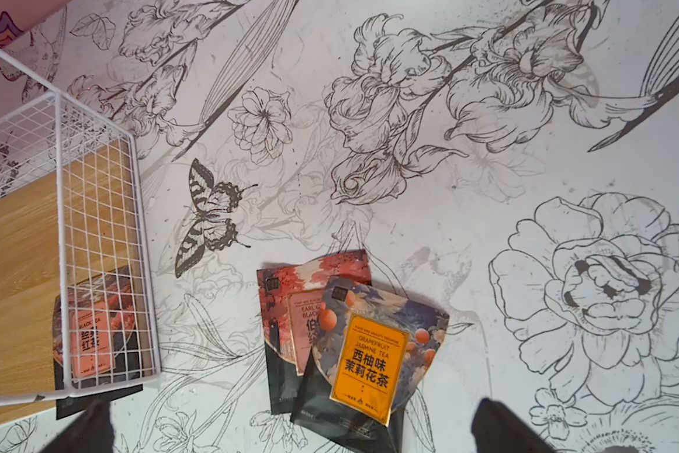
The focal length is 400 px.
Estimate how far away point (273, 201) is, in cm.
30.1
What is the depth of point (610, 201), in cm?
22.8
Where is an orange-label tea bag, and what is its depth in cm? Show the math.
Position in the image: (374, 342)
Edge pixels: (340, 363), (398, 377)
Size in pixels = √((398 - 340)² + (377 - 363)²) = 60 px
Actual size ≈ 3.5 cm
Depth = focal length × actual size / size in pixels = 400 × 3.5 / 60 = 23.3 cm
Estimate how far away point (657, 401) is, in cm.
20.1
